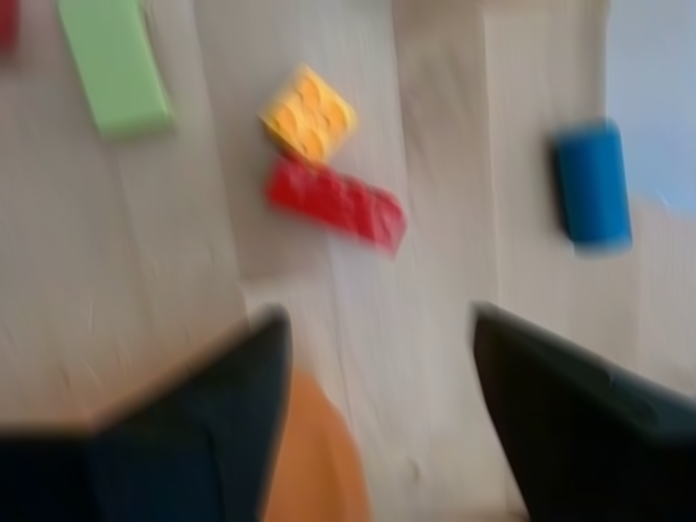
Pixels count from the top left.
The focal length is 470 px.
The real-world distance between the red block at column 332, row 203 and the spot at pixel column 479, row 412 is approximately 7 inches.
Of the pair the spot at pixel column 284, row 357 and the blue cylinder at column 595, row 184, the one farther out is the blue cylinder at column 595, row 184.
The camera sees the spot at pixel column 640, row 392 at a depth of 3 inches.
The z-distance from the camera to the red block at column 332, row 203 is 8 inches.
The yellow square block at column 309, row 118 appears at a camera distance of 8 inches.
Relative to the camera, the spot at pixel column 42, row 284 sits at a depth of 9 inches.
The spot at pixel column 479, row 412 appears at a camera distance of 11 inches.
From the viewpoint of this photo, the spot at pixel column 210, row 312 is 10 inches away.
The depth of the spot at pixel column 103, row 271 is 9 inches.
